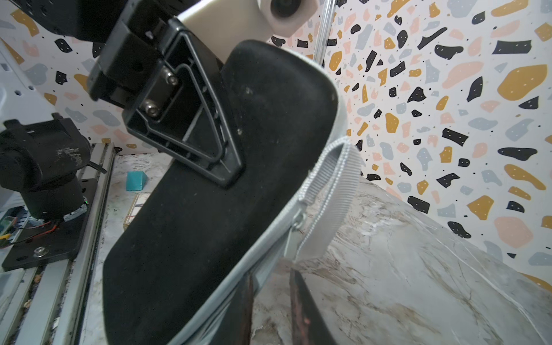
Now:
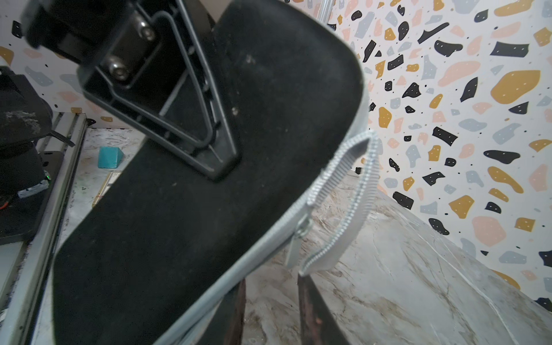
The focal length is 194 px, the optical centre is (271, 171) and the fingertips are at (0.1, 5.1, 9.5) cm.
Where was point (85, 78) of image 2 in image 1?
[128, 118]
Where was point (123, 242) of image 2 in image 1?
[156, 244]
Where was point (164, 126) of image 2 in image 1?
[186, 149]
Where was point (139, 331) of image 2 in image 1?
[171, 314]
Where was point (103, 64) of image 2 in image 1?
[141, 106]
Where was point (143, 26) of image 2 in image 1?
[169, 75]
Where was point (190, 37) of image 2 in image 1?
[203, 80]
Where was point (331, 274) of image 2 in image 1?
[345, 282]
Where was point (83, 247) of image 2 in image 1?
[126, 251]
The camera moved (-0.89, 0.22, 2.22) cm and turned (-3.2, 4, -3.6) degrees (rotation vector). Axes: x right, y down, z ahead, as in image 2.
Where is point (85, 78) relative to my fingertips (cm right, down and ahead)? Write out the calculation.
In image 1: (128, 118)
Lens distortion: small, but non-square pixels can throw off triangulation
Estimated depth ≈ 8.5 cm
Right of the camera ≈ -8.2 cm
Down from the camera ≈ -3.8 cm
From the fingertips = (right, down, depth) - fingertips = (-8.2, -3.8, 8.5) - (0.1, 5.1, 9.5) = (-8.3, -8.9, -1.0) cm
Between the fingers? no
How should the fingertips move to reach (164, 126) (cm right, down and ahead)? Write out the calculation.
In image 1: (186, 149)
Lens distortion: small, but non-square pixels can throw off triangulation
Estimated depth ≈ 8.2 cm
Right of the camera = (x - centre x) · depth / focal length = (164 - 271) · 8.2 / 194 = -4.5 cm
Down from the camera = (y - centre y) · depth / focal length = (126 - 171) · 8.2 / 194 = -1.9 cm
From the fingertips = (right, down, depth) - fingertips = (-4.5, -1.9, 8.2) - (0.1, 5.1, 9.5) = (-4.6, -7.0, -1.3) cm
Between the fingers? no
